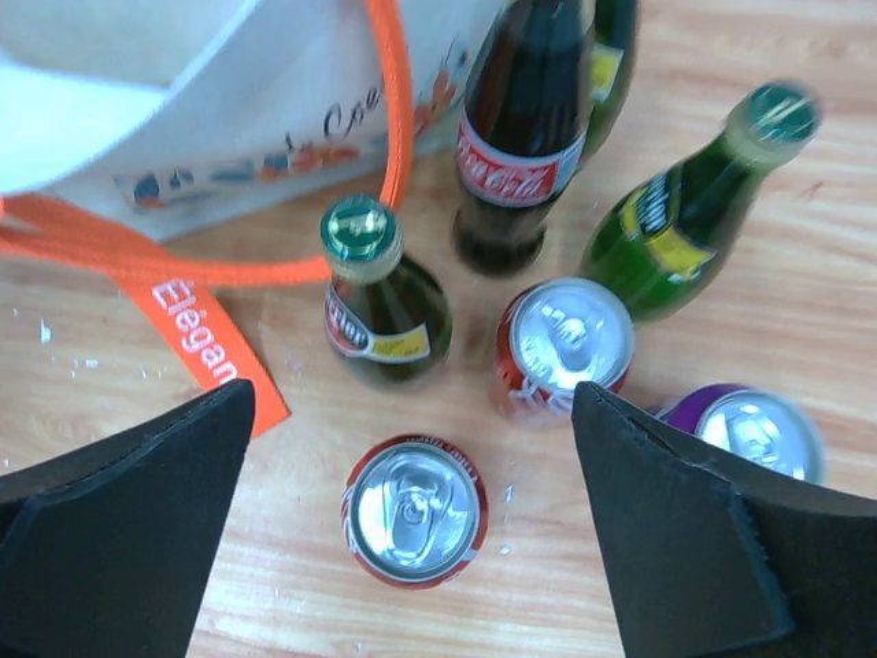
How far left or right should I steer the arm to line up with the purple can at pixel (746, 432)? Close to 0.139 metres right.
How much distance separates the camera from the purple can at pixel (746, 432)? That's 0.226 metres.
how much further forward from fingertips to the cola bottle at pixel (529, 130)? About 0.119 metres along the axis.
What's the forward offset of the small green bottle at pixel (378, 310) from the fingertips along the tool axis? 0.064 metres along the approach axis.
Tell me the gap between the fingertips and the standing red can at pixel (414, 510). The fingertips are 0.087 metres from the standing red can at pixel (414, 510).
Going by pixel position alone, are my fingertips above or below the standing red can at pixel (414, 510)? In the image, the fingertips are above the standing red can at pixel (414, 510).
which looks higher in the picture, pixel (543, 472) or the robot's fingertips The robot's fingertips are higher in the picture.
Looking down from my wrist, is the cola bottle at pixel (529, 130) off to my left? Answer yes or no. No
